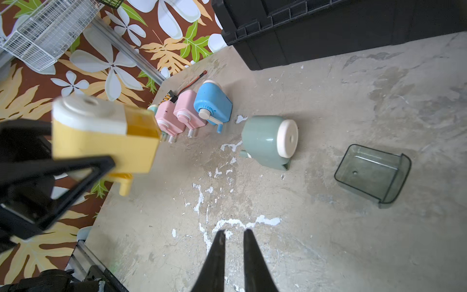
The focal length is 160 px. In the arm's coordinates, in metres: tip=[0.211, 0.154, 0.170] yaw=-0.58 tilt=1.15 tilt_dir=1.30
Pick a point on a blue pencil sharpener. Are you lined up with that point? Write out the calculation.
Blue pencil sharpener: at (213, 104)
Where the gripper would land if lowered straight down: (305, 253)
Error right in the picture ≈ -0.117 m
Error up in the picture ≈ 0.258 m
Picture right, in the arm's axes = (cos(yaw), sin(yaw)) = (cos(-0.58), sin(-0.58)) = (0.836, -0.548)
Picture up, in the arm's axes = (-sin(yaw), cos(yaw)) = (0.548, 0.836)
Move = error right × picture right + error up × picture up = -0.117 × (0.836, -0.548) + 0.258 × (0.548, 0.836) = (0.044, 0.280) m
New position = tip + move = (0.211, 0.154) + (0.044, 0.280) = (0.255, 0.434) m
Length of the move = √(0.044² + 0.280²) = 0.283 m
Lined up (within 0.02 m)? 0.283 ≥ 0.02, so no
